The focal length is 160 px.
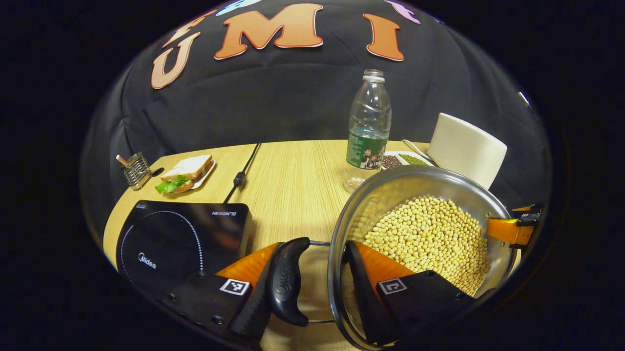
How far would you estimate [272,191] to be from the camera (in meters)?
0.281

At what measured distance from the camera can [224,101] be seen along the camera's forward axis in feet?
1.319

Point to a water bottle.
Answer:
[368, 126]

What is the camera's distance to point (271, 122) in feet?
1.546

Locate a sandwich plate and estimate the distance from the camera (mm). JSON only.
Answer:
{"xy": [188, 173], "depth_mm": 257}

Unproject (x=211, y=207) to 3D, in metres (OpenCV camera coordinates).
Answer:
(-0.135, 0.048, 0.172)

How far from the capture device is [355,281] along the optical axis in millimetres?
79

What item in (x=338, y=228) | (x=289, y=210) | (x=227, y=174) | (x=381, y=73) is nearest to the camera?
(x=338, y=228)

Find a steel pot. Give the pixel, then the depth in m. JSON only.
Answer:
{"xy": [385, 195], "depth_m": 0.179}

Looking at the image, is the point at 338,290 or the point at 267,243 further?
the point at 267,243

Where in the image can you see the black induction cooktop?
(180, 239)

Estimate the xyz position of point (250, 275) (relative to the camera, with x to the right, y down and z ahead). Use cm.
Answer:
(-4.2, 7.6, 7.9)

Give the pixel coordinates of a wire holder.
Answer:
(136, 170)

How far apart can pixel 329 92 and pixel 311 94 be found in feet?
0.190

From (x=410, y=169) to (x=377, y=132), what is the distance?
7.4 centimetres

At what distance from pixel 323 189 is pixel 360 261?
0.192 m

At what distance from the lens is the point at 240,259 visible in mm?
99

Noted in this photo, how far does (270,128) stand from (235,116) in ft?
0.448

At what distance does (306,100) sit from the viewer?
0.428 metres

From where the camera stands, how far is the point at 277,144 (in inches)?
18.62

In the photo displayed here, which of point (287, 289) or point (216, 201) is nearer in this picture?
point (287, 289)

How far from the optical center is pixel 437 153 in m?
0.318
